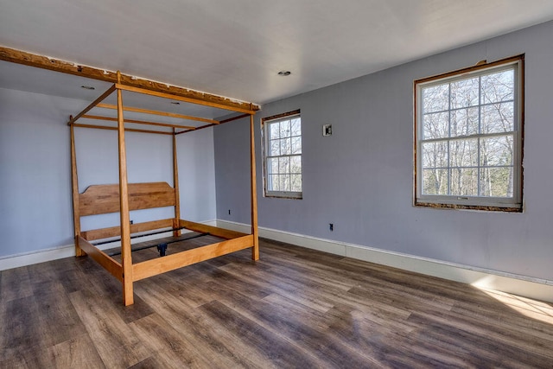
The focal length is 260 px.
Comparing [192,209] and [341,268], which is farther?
[192,209]

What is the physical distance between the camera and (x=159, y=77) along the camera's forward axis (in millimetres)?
3426

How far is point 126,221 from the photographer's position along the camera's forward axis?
259 centimetres

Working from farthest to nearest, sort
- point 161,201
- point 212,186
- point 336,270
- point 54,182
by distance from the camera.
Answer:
point 212,186 → point 161,201 → point 54,182 → point 336,270

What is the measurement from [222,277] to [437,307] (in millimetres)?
2270

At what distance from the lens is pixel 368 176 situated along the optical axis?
357cm

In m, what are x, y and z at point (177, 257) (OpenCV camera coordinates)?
(-1.10, 0.81, 2.93)

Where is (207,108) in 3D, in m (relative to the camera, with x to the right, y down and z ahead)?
(-1.30, -1.44, 5.00)

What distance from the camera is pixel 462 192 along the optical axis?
291cm

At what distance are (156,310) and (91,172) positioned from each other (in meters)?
3.06

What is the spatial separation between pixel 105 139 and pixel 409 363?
5.11 m

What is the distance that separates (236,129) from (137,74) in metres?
2.38

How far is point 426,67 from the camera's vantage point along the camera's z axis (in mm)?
3023

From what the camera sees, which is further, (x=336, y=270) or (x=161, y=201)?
(x=161, y=201)

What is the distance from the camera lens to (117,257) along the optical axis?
4.05m

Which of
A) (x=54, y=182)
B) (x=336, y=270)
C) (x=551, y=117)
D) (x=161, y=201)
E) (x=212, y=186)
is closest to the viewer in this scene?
(x=551, y=117)

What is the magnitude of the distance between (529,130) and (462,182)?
0.73 metres

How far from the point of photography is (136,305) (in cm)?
257

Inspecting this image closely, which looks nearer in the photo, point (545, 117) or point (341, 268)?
point (545, 117)

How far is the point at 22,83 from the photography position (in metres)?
3.44

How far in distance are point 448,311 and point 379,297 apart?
57cm

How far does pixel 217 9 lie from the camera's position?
2016 mm

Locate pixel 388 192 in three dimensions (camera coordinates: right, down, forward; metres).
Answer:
(1.44, 0.10, 3.39)
